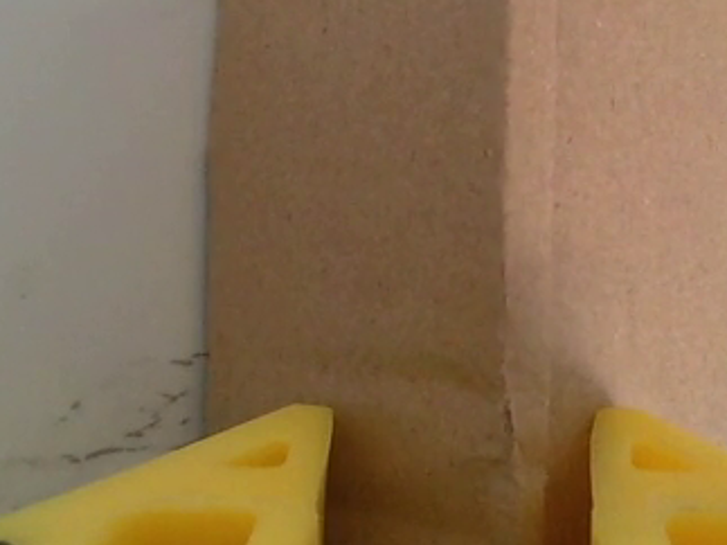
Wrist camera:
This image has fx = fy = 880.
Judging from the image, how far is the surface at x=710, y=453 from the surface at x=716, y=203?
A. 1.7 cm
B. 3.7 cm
B. 3.7 cm
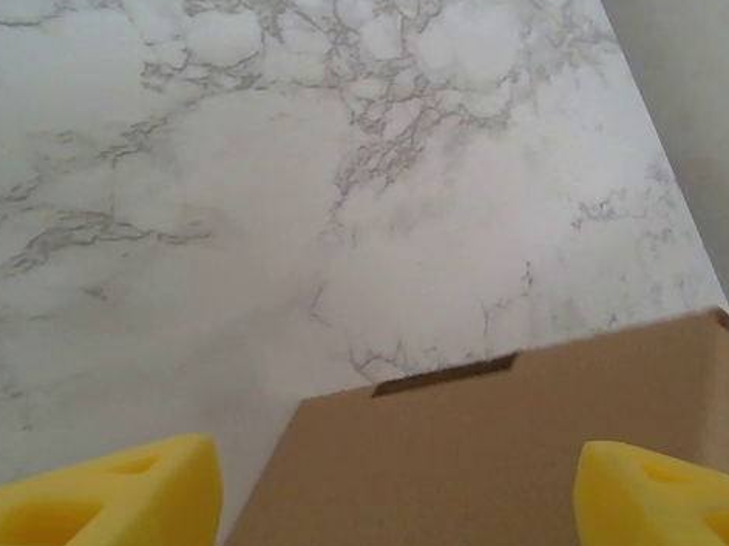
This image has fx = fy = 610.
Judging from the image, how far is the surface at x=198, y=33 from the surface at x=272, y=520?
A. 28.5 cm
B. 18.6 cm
B. 18.6 cm
